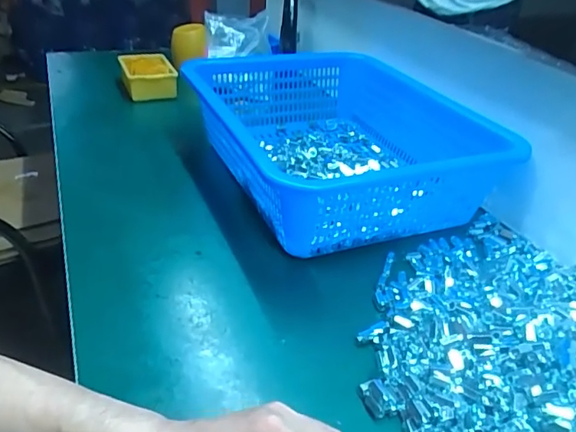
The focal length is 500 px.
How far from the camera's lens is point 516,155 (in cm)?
61.3

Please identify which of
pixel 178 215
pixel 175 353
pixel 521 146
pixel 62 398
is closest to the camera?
pixel 62 398

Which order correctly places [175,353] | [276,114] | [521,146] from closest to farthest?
[175,353] < [521,146] < [276,114]

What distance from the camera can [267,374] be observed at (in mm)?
470

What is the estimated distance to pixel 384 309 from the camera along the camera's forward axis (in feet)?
1.79

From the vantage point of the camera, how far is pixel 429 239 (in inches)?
26.29

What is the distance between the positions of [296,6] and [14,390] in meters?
1.00

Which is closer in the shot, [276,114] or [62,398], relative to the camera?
[62,398]

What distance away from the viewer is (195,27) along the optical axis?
3.845 ft

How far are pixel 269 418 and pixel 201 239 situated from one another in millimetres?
358

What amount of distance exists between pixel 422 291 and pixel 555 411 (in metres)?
0.19

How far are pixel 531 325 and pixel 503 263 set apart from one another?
15.6cm

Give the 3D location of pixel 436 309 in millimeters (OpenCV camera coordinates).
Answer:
(153, 97, 516)

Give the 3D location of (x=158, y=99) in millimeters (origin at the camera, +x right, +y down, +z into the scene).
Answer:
(-264, -238, 1022)

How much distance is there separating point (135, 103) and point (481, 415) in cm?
86.5

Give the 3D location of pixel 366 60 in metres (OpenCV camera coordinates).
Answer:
(0.148, -0.293, 0.939)

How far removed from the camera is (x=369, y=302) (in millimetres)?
563

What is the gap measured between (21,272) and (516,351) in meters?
0.95

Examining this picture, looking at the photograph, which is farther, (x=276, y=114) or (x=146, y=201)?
(x=276, y=114)

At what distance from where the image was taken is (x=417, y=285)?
57.1cm

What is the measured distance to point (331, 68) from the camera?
3.124 ft

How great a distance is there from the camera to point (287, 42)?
1.19 m
